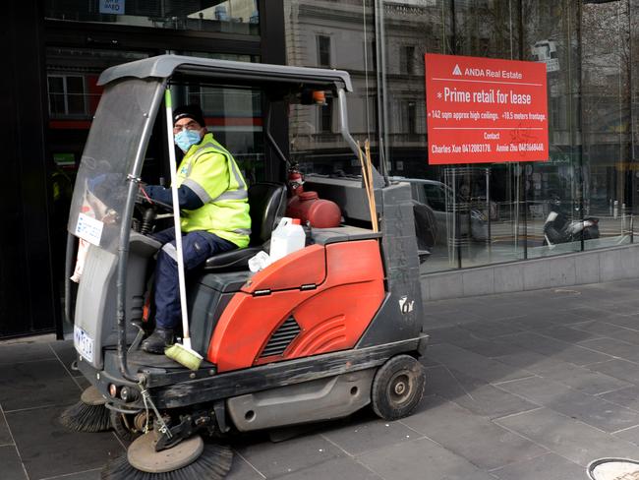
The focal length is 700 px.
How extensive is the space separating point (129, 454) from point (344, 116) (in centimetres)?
267

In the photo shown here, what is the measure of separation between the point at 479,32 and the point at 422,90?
60.7 inches

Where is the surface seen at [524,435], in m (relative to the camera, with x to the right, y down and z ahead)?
(1.45, 1.38, 4.94)

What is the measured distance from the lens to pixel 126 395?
4109mm

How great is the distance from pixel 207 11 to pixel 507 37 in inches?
198

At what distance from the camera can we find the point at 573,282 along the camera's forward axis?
11773 mm

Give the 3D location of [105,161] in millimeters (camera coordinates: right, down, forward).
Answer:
(-1349, -493, 4406)

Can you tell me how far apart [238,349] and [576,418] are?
2682 mm

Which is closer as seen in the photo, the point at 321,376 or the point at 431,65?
the point at 321,376

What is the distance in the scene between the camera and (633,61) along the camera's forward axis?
12680mm

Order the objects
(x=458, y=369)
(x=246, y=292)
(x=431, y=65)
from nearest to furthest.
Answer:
(x=246, y=292) < (x=458, y=369) < (x=431, y=65)

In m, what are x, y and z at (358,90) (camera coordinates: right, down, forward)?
(0.53, -2.06, 9.59)

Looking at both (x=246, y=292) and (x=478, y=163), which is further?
(x=478, y=163)

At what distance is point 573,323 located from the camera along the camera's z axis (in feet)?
28.1

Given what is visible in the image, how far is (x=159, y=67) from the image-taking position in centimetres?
407

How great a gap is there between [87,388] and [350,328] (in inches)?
93.6

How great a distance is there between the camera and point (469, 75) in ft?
34.4

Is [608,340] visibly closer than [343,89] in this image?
No

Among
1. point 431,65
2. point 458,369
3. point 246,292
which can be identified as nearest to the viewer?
point 246,292

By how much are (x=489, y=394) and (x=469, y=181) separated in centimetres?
531

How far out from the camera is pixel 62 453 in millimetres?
4625

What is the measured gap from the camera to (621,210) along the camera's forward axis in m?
12.8

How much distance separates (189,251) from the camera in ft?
14.5
